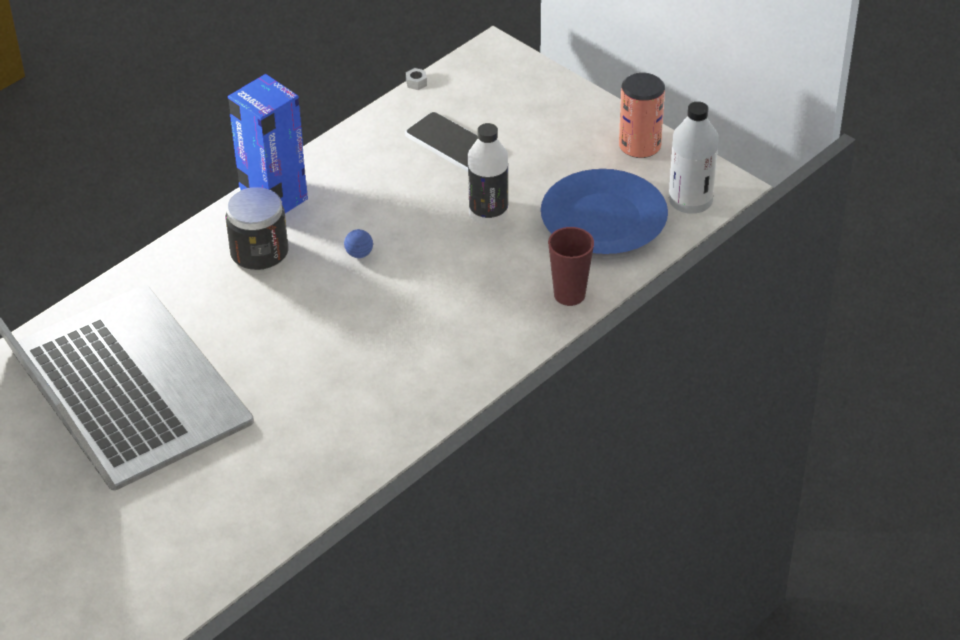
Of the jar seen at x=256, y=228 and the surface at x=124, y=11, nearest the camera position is the jar seen at x=256, y=228.
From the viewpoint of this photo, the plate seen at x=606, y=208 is 3.08 m away.
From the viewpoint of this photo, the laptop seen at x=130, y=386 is 2.81 m away.
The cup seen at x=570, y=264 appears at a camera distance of 2.86 m.
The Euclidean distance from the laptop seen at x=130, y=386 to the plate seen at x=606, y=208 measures 0.77 m.
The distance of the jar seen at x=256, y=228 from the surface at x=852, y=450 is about 1.52 m.
